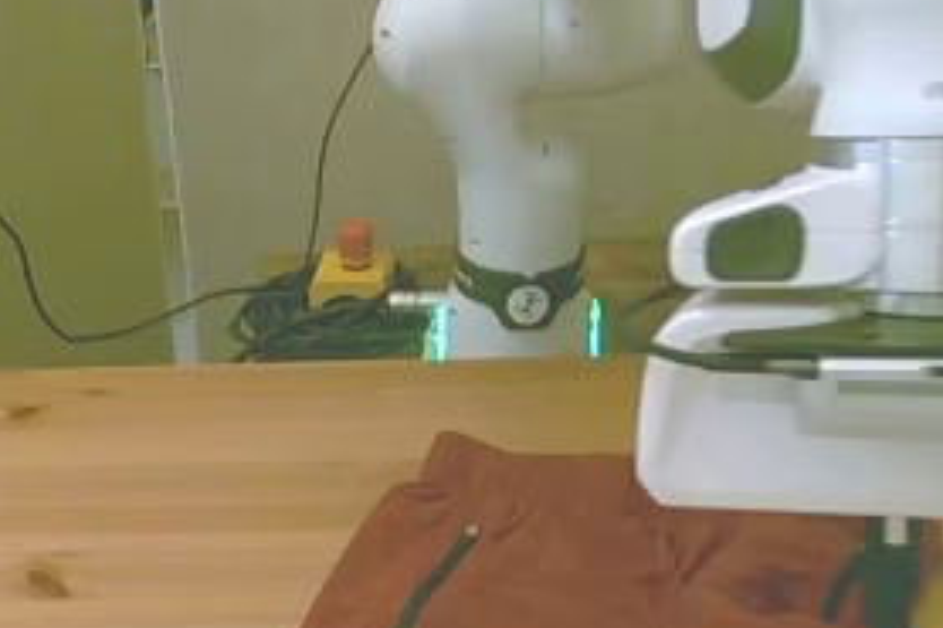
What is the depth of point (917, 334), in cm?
41.1
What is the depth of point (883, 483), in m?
0.439
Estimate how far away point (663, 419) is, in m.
0.459
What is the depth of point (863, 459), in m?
0.440
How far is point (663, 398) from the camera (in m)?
0.455
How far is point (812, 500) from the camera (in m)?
0.451
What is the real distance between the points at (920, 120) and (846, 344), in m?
0.076
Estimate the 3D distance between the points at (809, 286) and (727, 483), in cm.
7.7
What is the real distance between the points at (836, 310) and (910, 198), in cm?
4.3
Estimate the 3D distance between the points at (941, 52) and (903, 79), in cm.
1.2
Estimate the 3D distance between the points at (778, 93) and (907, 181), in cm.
9.3
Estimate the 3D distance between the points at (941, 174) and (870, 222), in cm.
2.3
